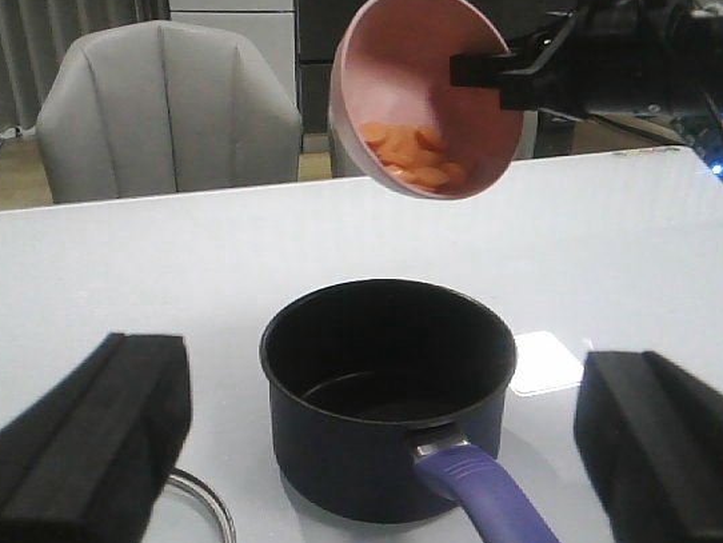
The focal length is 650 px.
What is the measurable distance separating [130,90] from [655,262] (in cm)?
101.0

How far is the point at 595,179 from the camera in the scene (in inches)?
39.32

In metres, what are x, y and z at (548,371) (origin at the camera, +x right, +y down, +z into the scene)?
(0.159, 0.084, 0.555)

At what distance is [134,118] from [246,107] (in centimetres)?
21.5

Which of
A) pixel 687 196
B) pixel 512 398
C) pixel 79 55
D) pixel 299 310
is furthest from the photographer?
pixel 79 55

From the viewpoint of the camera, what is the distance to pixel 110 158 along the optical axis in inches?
50.24

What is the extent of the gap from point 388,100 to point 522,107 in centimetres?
10.6

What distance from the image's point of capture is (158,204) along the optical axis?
0.89m

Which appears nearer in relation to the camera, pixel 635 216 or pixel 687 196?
pixel 635 216

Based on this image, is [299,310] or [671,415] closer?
[671,415]

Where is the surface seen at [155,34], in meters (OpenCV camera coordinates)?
(-0.414, -0.478, 1.316)

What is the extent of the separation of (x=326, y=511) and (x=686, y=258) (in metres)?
0.54

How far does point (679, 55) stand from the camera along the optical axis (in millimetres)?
333

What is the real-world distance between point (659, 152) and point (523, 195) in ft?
1.19

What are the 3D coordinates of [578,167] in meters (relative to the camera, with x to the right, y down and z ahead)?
(0.354, -0.170, 1.051)

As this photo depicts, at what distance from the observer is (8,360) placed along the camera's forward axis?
57.2cm

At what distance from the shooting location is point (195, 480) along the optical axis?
440 millimetres

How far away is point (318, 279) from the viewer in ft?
2.31

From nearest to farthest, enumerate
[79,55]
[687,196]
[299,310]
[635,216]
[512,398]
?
[299,310]
[512,398]
[635,216]
[687,196]
[79,55]

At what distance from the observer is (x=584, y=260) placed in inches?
29.36

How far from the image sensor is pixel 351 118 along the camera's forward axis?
0.35 m

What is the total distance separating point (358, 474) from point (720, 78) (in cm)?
29.4

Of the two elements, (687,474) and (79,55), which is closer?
(687,474)
